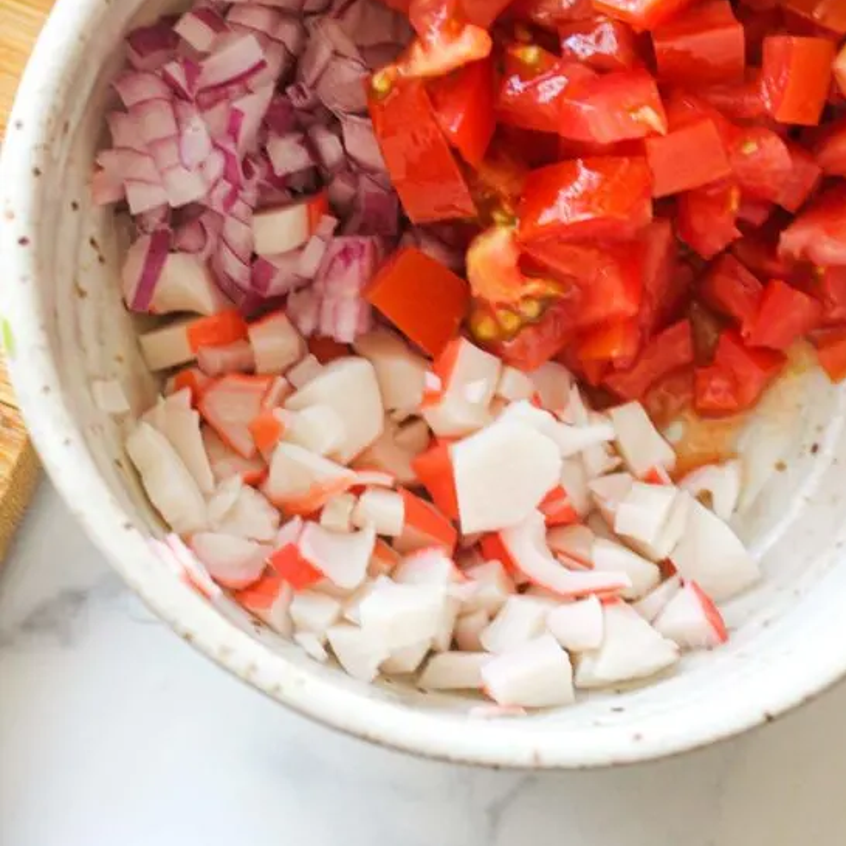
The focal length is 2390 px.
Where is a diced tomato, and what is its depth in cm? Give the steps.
Position in the image: (417, 154)
Opposite edges: (383, 73), (448, 220)
Span in pixels = √((448 - 383)² + (220 - 73)²) = 161 px
True span ≈ 2.5 cm
Depth = focal length × true span / span in pixels = 2390 × 2.5 / 161 = 37.1 cm
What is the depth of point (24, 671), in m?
0.40
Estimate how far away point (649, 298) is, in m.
0.38
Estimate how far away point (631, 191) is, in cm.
36.4
